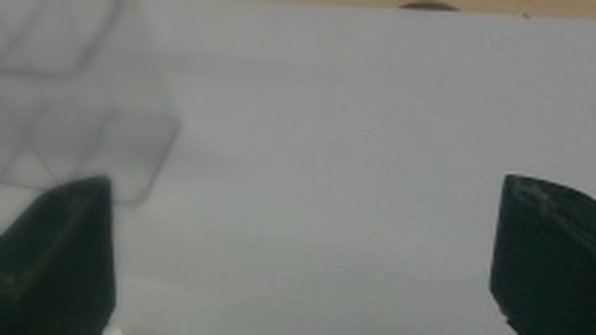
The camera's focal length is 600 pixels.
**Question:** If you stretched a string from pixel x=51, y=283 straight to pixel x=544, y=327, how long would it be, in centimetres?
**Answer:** 6.9 cm

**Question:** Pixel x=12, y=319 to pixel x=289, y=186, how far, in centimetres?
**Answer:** 23.3 cm

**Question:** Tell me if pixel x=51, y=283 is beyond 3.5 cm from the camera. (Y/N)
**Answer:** Y

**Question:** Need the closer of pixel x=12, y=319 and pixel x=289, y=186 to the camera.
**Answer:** pixel x=12, y=319

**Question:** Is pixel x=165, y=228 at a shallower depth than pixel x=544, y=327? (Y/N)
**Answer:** N

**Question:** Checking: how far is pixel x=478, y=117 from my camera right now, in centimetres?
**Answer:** 31.3 cm

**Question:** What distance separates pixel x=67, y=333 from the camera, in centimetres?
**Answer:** 7.6 cm

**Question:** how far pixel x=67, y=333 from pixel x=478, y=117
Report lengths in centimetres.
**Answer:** 27.0 cm

